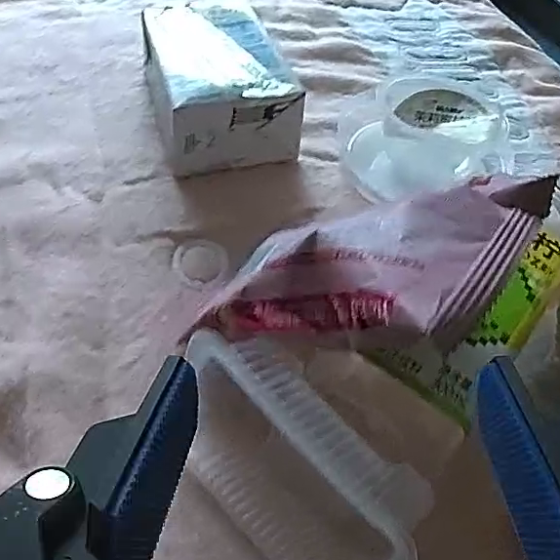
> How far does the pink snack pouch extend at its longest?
3.6 in
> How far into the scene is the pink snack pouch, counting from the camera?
5.9 in
